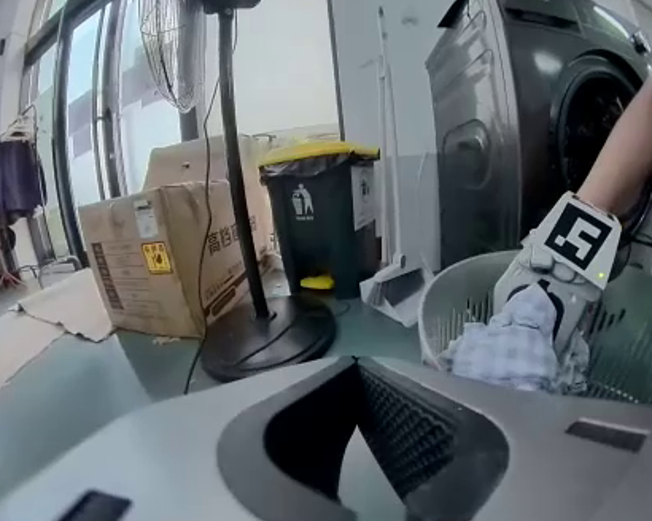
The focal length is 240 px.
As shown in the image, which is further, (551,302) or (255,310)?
(255,310)

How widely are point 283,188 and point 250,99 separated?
2.980ft

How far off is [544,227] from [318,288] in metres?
0.77

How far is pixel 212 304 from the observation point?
81.1cm

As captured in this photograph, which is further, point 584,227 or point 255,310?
point 255,310

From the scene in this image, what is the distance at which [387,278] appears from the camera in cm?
73.8

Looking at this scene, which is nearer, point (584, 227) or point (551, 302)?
point (584, 227)

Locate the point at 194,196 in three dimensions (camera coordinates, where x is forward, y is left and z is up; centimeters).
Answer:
(72.8, 42.8, 20.0)

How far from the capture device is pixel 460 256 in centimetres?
69.9

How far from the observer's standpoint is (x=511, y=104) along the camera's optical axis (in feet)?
1.02

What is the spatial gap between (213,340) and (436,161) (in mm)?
972

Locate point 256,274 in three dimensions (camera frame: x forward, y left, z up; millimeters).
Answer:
(677, 194, -39)

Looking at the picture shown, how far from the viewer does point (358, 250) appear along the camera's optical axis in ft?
2.79

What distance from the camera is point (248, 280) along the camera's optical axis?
2.225 feet

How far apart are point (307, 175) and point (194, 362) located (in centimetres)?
63.6

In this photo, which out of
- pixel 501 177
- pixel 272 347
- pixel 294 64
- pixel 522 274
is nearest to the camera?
pixel 522 274

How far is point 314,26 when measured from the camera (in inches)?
42.12

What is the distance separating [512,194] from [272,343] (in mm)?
662

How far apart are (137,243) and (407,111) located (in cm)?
117.5

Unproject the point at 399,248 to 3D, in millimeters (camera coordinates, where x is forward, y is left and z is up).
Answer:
(754, -240, 37)

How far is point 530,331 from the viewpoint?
7.52 inches

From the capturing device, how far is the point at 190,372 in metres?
0.61

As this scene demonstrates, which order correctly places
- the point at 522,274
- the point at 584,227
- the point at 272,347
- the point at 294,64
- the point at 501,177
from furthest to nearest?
the point at 294,64, the point at 272,347, the point at 501,177, the point at 522,274, the point at 584,227
